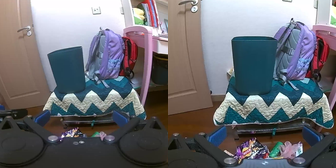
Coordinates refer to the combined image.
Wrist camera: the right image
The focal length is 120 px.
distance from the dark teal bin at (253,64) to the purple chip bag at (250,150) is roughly 531 mm
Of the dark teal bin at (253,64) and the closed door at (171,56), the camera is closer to the dark teal bin.
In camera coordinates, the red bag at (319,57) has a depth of 761 mm.
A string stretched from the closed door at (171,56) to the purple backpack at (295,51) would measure 937 mm.
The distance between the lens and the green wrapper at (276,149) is 725 mm.
